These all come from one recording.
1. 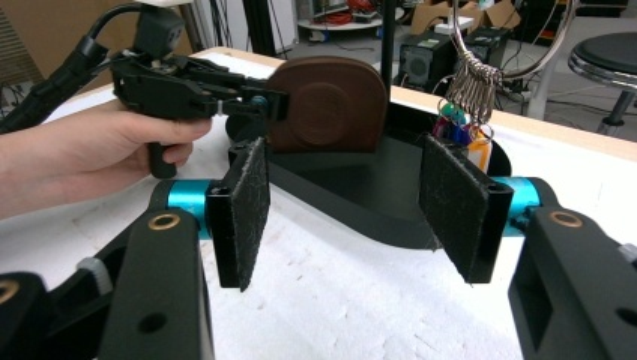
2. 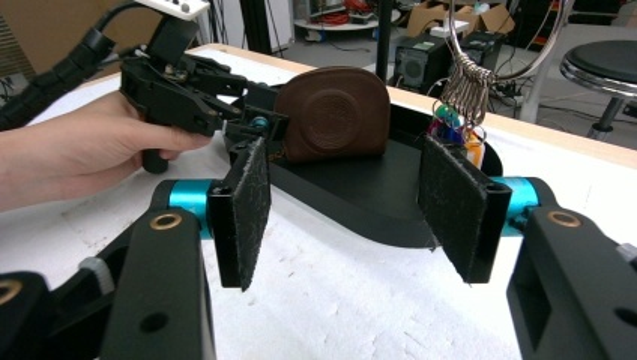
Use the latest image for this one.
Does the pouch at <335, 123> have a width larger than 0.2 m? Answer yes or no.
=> No.
